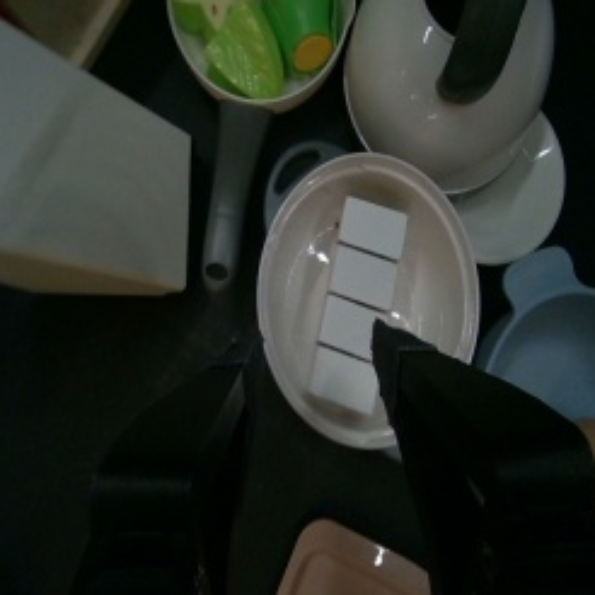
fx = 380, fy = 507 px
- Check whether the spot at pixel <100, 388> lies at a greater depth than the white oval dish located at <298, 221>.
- Yep.
